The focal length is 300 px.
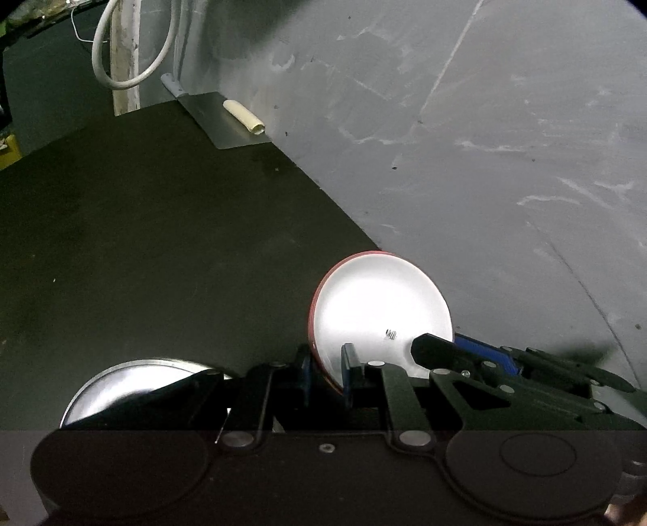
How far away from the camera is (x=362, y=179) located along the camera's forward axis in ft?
1.021

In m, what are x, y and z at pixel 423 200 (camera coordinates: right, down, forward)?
(0.090, -0.073, 0.268)

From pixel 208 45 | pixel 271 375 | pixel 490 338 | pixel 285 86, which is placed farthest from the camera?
pixel 208 45

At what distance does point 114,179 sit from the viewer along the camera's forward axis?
0.278m

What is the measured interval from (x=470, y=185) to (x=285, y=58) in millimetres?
266

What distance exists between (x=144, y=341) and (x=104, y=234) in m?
0.128

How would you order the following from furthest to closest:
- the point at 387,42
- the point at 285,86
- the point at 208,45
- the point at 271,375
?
the point at 208,45
the point at 285,86
the point at 387,42
the point at 271,375

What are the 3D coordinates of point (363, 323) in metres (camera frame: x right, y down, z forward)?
(0.021, 0.027, 0.178)

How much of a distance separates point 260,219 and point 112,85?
464 millimetres

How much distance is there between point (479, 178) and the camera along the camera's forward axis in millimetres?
216

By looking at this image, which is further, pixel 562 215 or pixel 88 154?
pixel 88 154

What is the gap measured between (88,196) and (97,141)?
0.120 m

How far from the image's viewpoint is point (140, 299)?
0.222 metres

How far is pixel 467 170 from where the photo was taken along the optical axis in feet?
0.724

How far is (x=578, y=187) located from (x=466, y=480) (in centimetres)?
21.9

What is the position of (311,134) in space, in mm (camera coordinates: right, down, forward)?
(-19, -171, 330)

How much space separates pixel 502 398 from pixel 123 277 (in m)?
0.283

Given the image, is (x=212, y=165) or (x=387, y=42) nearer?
(x=387, y=42)

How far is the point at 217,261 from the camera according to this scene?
0.868ft

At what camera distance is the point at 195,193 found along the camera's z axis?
0.985ft

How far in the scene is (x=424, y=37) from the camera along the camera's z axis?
18.0 centimetres

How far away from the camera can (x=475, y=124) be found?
0.195 metres

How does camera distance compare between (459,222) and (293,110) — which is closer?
(459,222)
